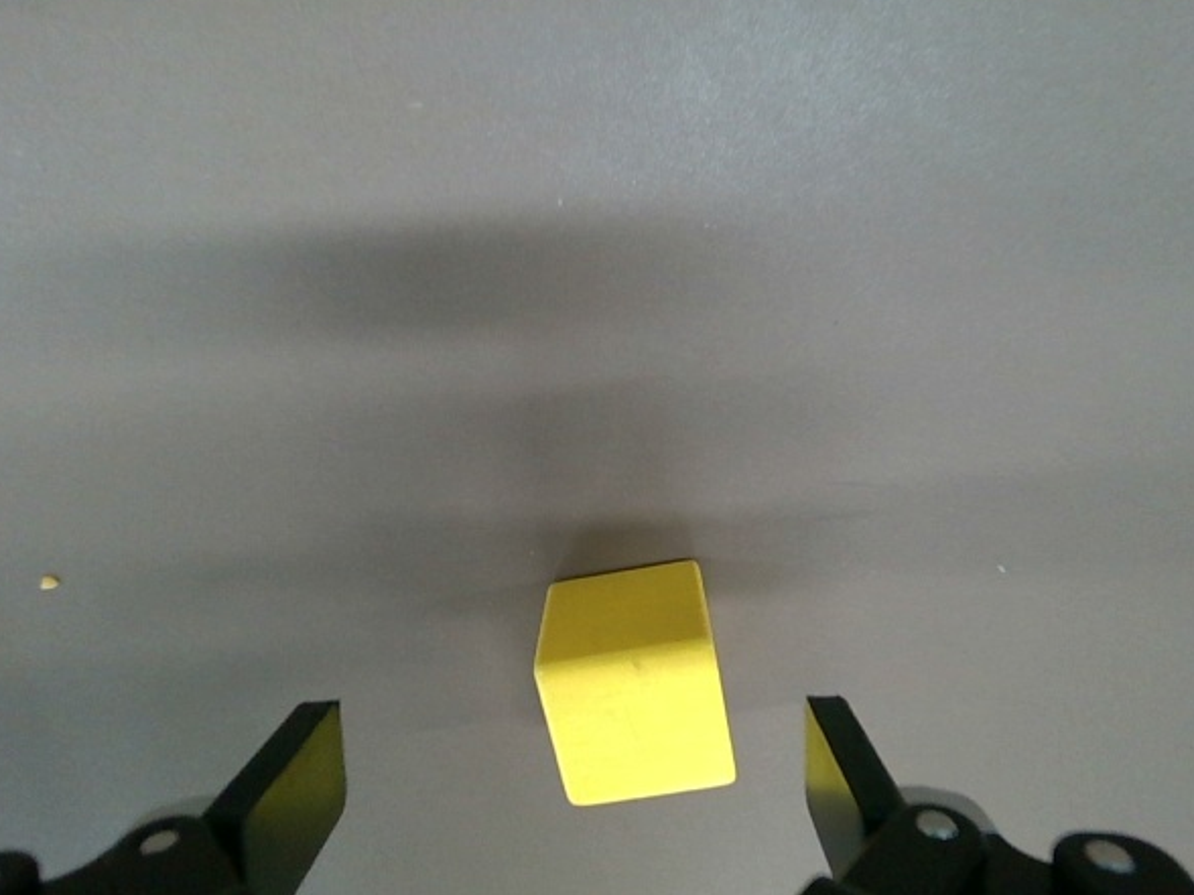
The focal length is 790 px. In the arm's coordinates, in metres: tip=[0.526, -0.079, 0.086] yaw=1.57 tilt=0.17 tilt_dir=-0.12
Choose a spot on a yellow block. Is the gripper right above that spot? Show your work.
Yellow block: at (628, 676)
Where the gripper would land: (595, 531)
Offset right in the picture ≈ 0.011 m
Offset up in the picture ≈ -0.020 m
Picture right, in the arm's axes = (cos(yaw), sin(yaw)) = (cos(1.57), sin(1.57)) = (0.001, 1.000)
Picture up, in the arm's axes = (-sin(yaw), cos(yaw)) = (-1.000, 0.001)
Move = offset right × picture right + offset up × picture up = 0.011 × (0.001, 1.000) + (-0.020) × (-1.000, 0.001) = (0.020, 0.011) m
New position = tip + move = (0.526, -0.079) + (0.020, 0.011) = (0.546, -0.068) m
Distance to move = √(0.020² + 0.011²) = 0.023 m
Lined up (within 0.02 m)? 0.023 ≥ 0.02, so no
